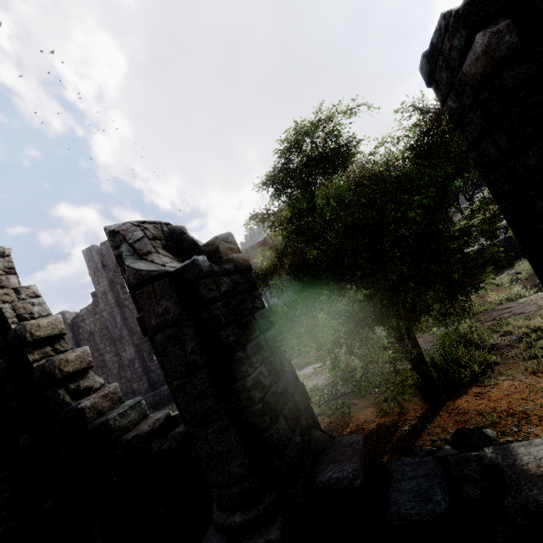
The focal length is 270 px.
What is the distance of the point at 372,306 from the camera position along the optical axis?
4688 mm

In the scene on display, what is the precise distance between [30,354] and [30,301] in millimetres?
1301

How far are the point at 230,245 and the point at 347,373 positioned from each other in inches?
328

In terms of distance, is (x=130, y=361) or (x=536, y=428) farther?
(x=130, y=361)

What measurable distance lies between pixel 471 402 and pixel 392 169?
599 cm

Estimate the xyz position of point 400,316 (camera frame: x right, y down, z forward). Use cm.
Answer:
(206, 72, 431)

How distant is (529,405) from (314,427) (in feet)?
16.6

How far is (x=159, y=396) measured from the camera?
1970 cm

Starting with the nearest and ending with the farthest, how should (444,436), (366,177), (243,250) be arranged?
(366,177)
(444,436)
(243,250)

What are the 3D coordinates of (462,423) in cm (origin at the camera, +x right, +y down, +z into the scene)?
(417, 332, 592)

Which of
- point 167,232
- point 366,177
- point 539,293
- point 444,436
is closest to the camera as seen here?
point 366,177

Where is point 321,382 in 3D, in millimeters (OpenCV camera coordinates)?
(2089, 4582, 11234)

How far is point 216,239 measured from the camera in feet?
14.8

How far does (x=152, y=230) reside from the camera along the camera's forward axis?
4492 mm

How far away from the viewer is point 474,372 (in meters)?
7.66

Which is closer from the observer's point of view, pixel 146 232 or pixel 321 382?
pixel 146 232

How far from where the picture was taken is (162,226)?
15.6ft

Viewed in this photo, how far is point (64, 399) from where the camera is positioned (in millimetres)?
5082

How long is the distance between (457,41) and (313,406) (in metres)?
9.67

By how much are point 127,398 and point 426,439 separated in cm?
2321

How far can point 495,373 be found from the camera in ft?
23.6

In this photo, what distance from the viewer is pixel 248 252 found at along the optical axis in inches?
827

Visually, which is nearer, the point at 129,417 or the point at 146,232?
the point at 146,232
